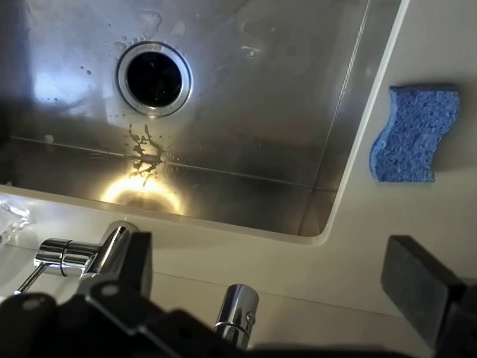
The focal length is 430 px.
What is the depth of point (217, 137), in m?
0.710
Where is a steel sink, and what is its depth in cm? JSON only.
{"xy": [242, 114], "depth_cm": 68.1}
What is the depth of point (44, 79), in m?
0.706
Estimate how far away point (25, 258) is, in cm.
65.7
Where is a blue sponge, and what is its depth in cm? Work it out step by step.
Pixel: (416, 134)
Edge pixels: (399, 182), (428, 84)
Apparent size = √((428 − 399)² + (182 − 84)²) = 102 px
True size ≈ 10.8 cm
Depth = focal length × true size / apparent size = 430 × 10.8 / 102 = 45.5 cm
